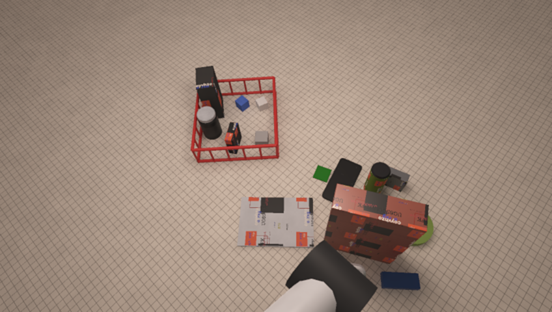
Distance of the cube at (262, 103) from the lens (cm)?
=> 117.7 cm, roughly.
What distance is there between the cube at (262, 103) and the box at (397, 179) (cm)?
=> That's roughly 52.0 cm.
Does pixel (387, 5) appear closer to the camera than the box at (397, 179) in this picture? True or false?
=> False
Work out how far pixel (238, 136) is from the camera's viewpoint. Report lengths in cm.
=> I'd estimate 110.7 cm.
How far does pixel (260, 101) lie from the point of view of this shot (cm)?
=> Pixel (260, 101) sits about 118.4 cm away.
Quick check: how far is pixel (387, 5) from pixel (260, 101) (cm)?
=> Roughly 76.1 cm.
